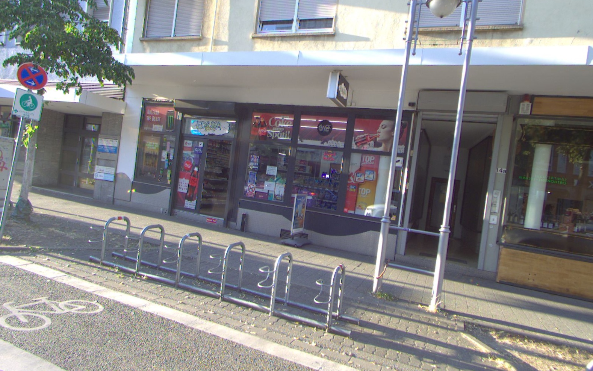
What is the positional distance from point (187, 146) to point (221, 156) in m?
5.20

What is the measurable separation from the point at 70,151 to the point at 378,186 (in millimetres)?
11500

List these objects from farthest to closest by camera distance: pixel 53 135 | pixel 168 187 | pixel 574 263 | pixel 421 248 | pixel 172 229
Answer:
pixel 53 135
pixel 168 187
pixel 421 248
pixel 172 229
pixel 574 263

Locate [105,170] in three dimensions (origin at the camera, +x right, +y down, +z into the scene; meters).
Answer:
(-6.07, -0.46, 11.66)

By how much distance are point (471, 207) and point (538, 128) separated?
19.2ft

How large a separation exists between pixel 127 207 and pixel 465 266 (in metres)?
9.49

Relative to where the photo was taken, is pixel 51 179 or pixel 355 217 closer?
pixel 355 217

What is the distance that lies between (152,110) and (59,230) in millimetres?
4919

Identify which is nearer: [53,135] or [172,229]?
[172,229]

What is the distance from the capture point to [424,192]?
13305 mm

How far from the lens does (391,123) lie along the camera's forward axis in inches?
331

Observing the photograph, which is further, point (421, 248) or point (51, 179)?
point (51, 179)

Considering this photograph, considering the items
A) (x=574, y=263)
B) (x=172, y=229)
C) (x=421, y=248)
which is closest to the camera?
(x=574, y=263)

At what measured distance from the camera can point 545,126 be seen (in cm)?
721

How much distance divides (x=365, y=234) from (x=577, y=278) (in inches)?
158

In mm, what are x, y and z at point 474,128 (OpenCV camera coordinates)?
(4334, -1343, 9117)

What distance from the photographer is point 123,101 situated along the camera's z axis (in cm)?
1148

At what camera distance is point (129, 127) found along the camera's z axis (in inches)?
449

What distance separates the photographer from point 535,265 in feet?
23.7

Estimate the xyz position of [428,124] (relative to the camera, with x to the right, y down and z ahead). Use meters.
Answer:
(3.34, -1.49, 9.45)

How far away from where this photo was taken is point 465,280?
733 cm

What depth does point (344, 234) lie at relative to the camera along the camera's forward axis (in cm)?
872

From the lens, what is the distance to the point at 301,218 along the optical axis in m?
8.90
